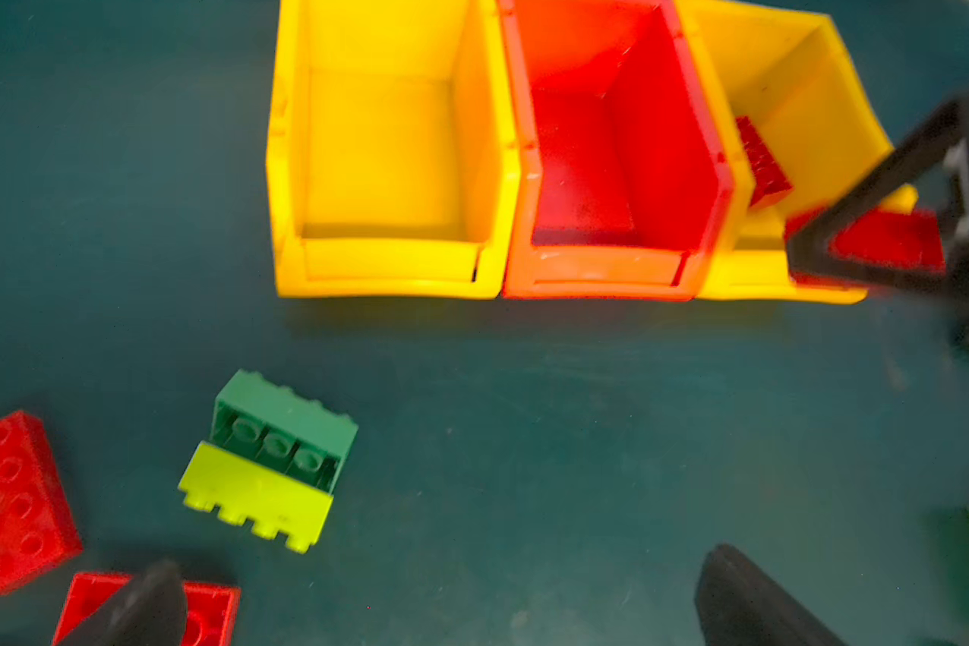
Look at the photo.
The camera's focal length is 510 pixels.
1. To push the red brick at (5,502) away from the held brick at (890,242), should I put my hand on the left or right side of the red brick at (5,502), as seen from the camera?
Right
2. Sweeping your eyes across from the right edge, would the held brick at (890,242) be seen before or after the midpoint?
Before
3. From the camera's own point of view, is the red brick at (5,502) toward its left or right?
Left
